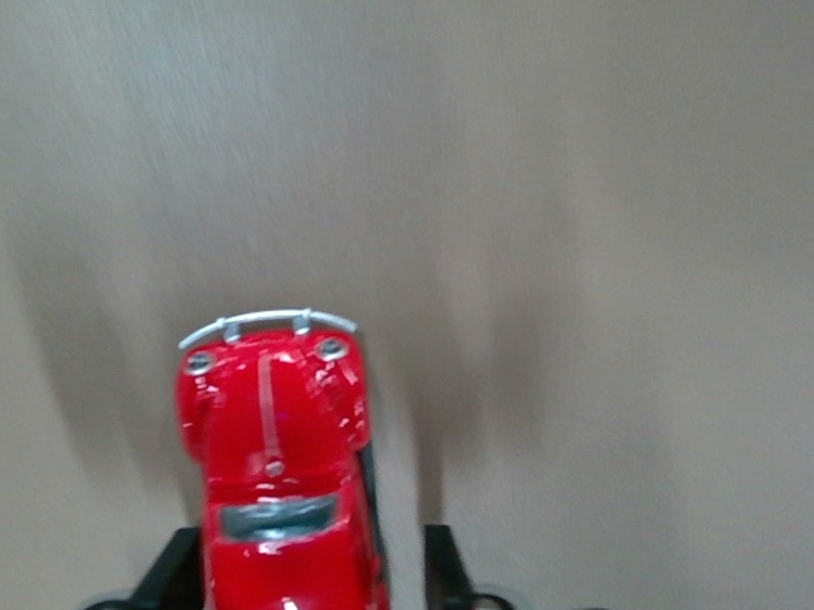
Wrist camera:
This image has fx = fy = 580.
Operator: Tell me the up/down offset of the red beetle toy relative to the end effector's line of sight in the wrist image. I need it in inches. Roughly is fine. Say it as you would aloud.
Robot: Up by two inches
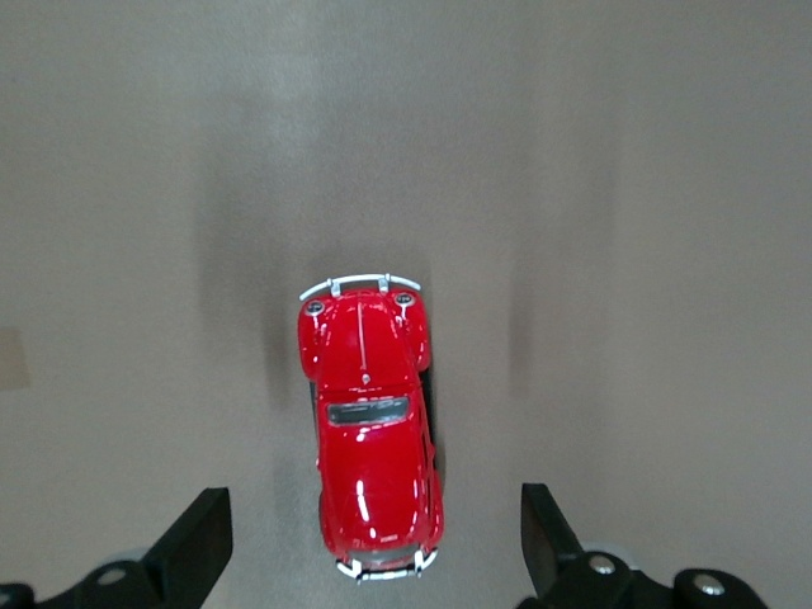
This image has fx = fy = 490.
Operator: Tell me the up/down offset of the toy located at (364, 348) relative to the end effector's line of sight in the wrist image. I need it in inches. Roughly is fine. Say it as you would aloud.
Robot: Up by two inches
